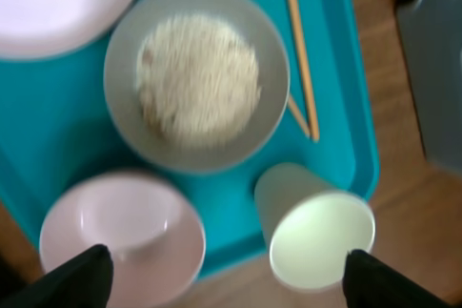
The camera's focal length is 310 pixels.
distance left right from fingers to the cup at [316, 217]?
5.8 cm to the right
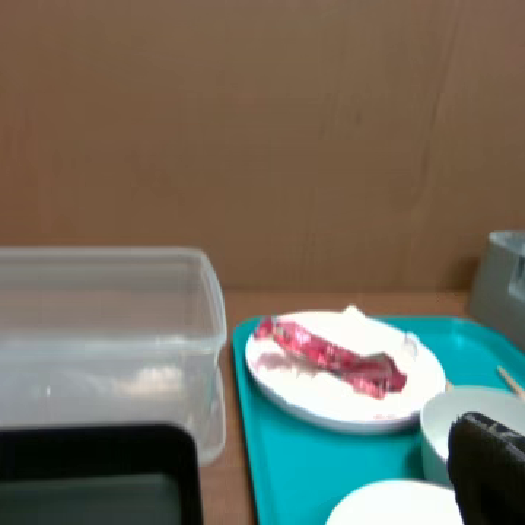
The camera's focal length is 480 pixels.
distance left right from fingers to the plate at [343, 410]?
10.0 cm to the right
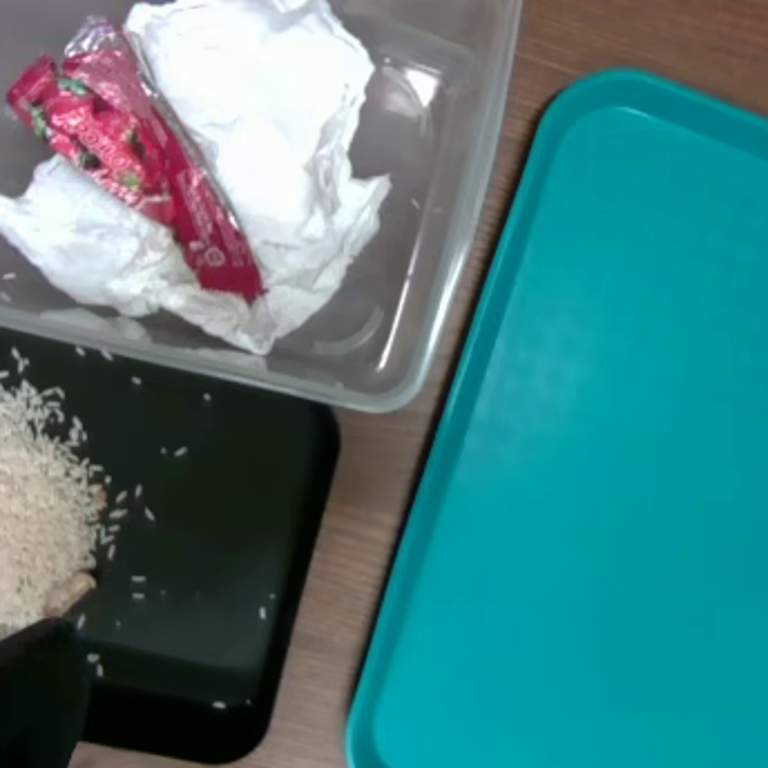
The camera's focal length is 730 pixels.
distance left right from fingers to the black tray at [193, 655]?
12.6 cm to the left
